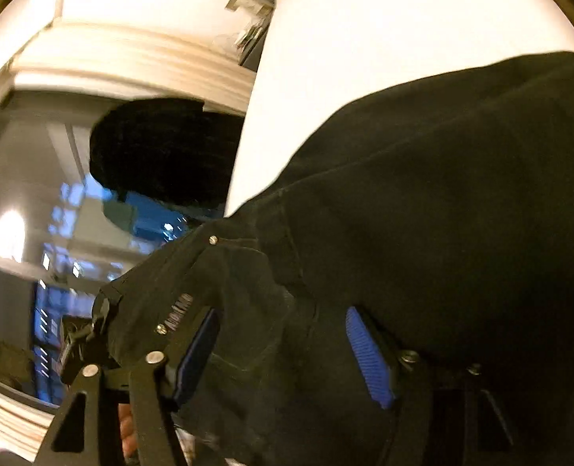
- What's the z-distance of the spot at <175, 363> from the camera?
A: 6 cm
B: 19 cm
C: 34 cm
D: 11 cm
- A: 6 cm
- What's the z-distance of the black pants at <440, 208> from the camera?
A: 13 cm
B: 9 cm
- B: 9 cm
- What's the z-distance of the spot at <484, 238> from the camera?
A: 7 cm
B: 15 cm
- A: 7 cm
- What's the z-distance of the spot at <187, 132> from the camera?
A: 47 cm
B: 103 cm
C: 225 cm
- B: 103 cm
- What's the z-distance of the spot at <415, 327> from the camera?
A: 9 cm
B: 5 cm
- A: 9 cm
